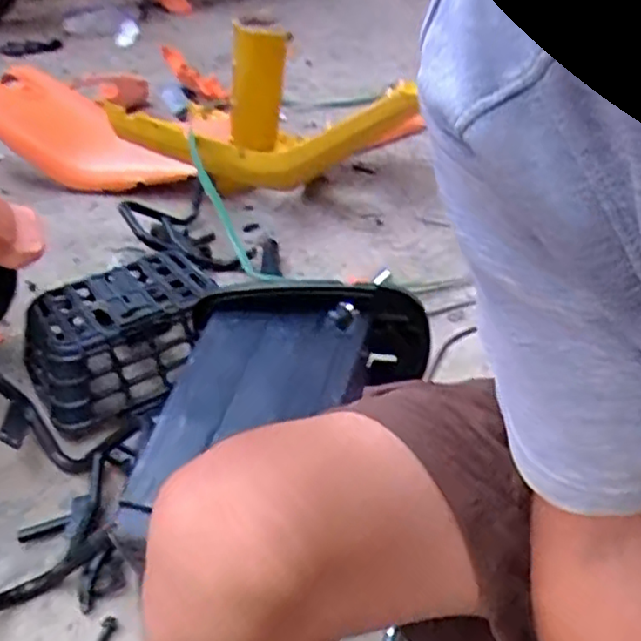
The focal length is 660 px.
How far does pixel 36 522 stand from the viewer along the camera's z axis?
2.699 ft

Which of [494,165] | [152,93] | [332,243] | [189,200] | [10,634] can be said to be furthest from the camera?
[152,93]

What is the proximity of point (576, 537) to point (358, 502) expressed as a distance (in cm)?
11.1

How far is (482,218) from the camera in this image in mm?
274

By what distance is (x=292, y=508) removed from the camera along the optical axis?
32.3 cm

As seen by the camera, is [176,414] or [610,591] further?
[176,414]

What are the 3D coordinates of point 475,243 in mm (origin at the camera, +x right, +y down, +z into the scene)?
(67, -33, 287)

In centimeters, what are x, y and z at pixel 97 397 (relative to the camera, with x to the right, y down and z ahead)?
(-31.8, 11.0, 94.4)

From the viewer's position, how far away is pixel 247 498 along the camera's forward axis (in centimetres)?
31.7

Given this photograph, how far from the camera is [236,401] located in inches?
29.13

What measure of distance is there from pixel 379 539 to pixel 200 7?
8.910 ft

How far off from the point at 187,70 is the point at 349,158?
82.8 centimetres

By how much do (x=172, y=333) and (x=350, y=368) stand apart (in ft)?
1.111

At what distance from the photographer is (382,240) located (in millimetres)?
1385

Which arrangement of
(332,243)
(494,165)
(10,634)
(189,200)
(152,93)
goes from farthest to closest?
1. (152,93)
2. (189,200)
3. (332,243)
4. (10,634)
5. (494,165)

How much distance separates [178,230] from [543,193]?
120.9cm

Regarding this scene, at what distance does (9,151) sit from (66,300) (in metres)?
1.023

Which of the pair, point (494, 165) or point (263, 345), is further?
point (263, 345)

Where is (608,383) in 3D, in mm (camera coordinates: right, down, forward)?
(120, 26, 277)

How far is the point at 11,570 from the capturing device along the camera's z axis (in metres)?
0.776

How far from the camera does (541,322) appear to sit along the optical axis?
0.282 meters

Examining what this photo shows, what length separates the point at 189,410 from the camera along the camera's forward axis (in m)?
0.727

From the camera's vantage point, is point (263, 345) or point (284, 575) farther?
point (263, 345)
